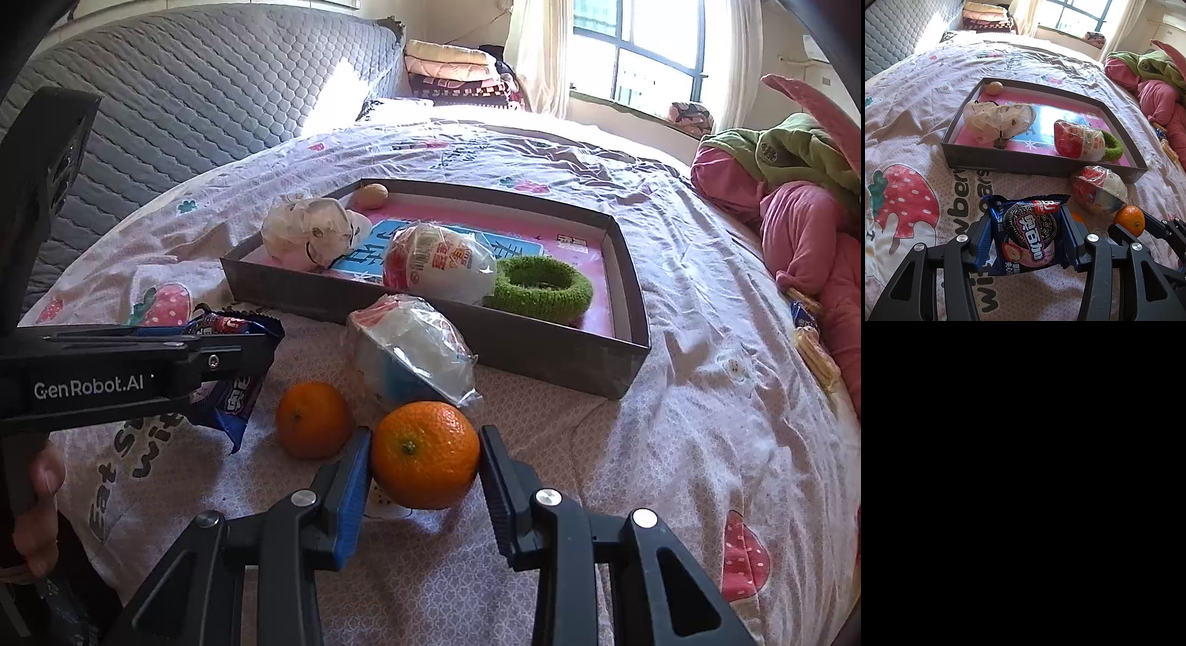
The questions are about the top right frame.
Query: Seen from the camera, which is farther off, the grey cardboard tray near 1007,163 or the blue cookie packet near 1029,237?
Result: The grey cardboard tray.
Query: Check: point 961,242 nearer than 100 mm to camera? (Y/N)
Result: Y.
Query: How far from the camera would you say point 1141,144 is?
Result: Around 32.0 cm.
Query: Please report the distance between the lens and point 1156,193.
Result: Around 21.2 cm.
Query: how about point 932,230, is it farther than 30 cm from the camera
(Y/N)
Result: N.
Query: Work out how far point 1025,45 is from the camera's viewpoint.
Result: Around 70.5 cm.
